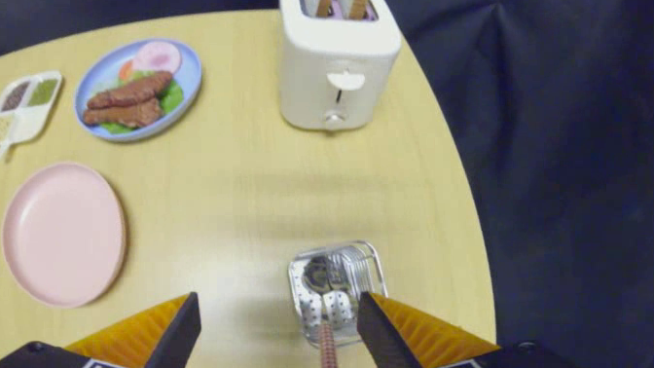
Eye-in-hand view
Find which of the pink plate seen at <63, 234> and the surface at <141, 143> lies farther from the camera. surface at <141, 143>
Need the closer of the surface at <236, 1> and the surface at <320, 273> to the camera. surface at <320, 273>
Looking at this photo, is the surface at <244, 343> or the surface at <167, 98> farther from where the picture was taken? surface at <167, 98>
Based on this photo, what's the distance between the pink plate seen at <63, 234> and the surface at <452, 222>? I need it in centimeters. Leave out the unit. 51.1
Estimate, in the real 3D scene, the distance from the surface at <320, 273> to the surface at <48, 216>. I need it in centimeters. Leave out the unit. 36.4
